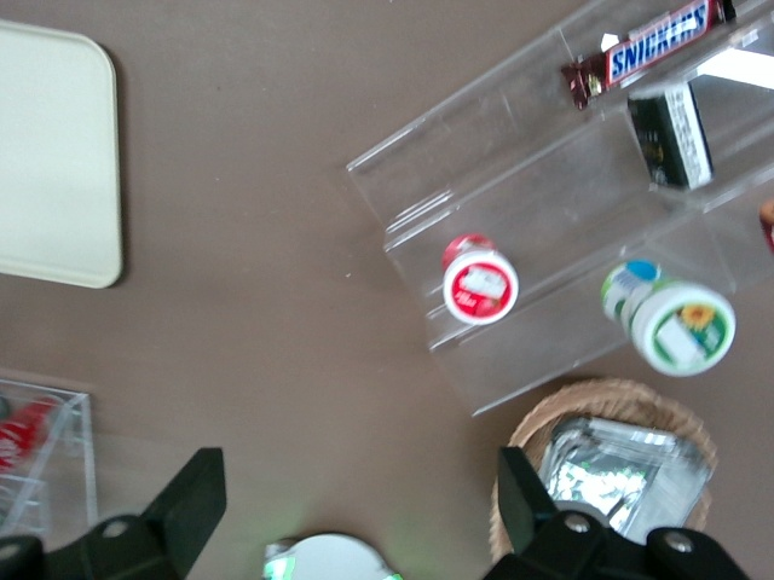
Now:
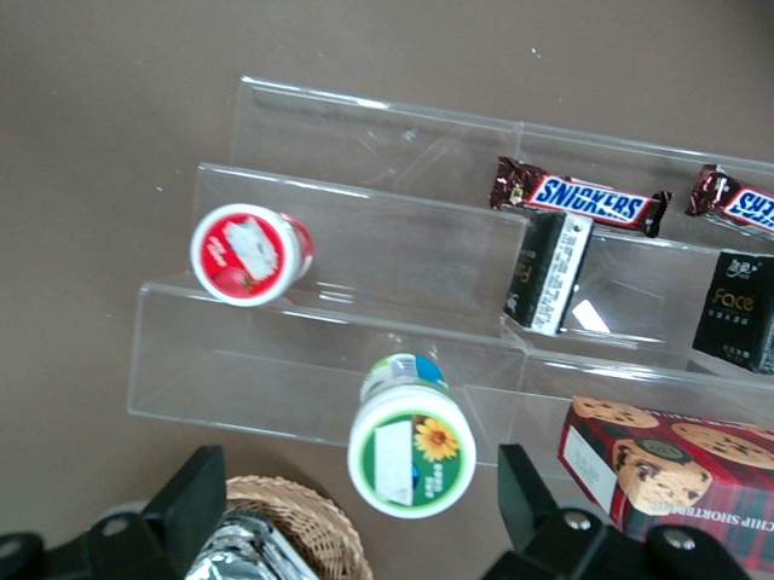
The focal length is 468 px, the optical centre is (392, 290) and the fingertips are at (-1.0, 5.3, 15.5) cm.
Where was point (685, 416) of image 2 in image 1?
out of view
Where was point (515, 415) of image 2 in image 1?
[720, 249]
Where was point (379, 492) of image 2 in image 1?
[681, 366]
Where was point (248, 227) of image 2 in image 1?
[472, 273]
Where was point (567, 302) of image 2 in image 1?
[706, 147]
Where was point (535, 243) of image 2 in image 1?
[650, 128]
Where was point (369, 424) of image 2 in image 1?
[649, 336]
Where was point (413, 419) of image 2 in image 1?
[674, 315]
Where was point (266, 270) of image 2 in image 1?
[501, 288]
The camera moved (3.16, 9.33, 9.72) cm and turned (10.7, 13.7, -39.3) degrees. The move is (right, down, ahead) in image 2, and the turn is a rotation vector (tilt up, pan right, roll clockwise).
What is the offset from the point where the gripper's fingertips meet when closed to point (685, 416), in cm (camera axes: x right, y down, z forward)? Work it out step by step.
In image 1: out of view, so can't triangulate
Estimated depth ≈ 27.9 cm
Right of the camera ≈ 17.7 cm
Down from the camera ≈ 7.6 cm
Offset = (right, down, depth) - fingertips = (17.7, 7.6, 27.9) - (-1.0, 5.3, 15.5) = (18.7, 2.3, 12.4) cm
Between the fingers? no
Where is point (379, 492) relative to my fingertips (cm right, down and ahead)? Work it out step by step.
In image 1: (681, 366)
Lens distortion: small
With the camera's turn undone = (681, 366) rotated by (-10.7, -13.7, 39.3) degrees = (432, 573)
Shift in y = 573 - 492 = 81 px
Pixels from centre = 573 - 290 = 283 px
Depth = (focal length * move down - pixels from centre * move ahead) / shift = (468 * 9.33 - 283 * 9.72) / 81 = (4366.44 - 2750.76) / 81 = 1615.68 / 81 = 19.9 cm
Right of the camera = (x - centre x) * depth / focal length = (379 - 392) * 19.9 / 468 = -0.6 cm
Down from the camera = (y - centre y) * depth / focal length = (492 - 290) * 19.9 / 468 = 8.6 cm
Offset = (right, down, depth) - fingertips = (-0.6, 8.6, 19.9) - (-1.0, 5.3, 15.5) = (0.4, 3.3, 4.4) cm
Between the fingers? no
